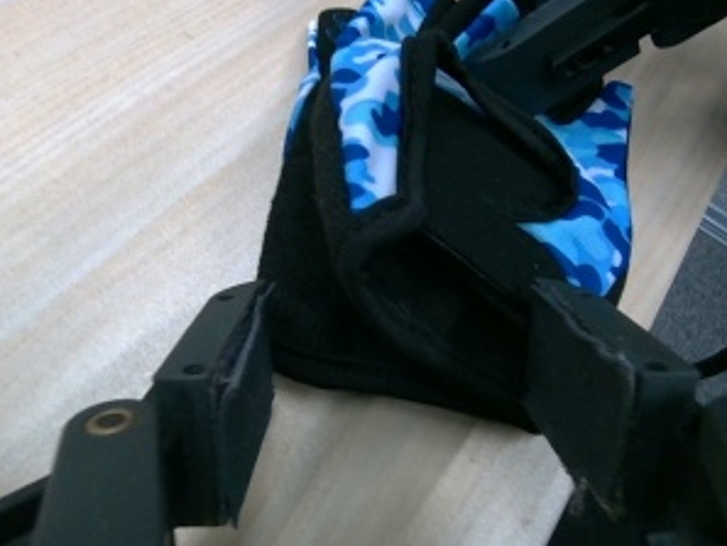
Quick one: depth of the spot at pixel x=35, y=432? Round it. 10 centimetres
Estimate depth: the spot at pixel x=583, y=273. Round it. 12 centimetres
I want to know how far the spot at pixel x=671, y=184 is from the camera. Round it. 16 centimetres
